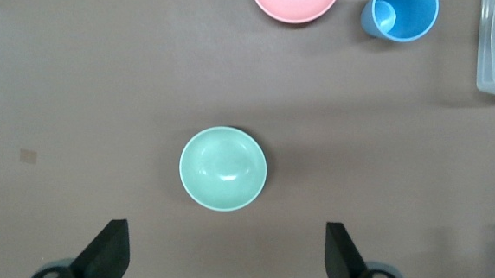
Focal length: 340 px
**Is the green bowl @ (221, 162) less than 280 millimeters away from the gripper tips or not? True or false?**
false

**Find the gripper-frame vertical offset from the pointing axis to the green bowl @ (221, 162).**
79 millimeters down

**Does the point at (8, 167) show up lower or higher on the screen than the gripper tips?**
higher

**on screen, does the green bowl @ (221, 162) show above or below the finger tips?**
above

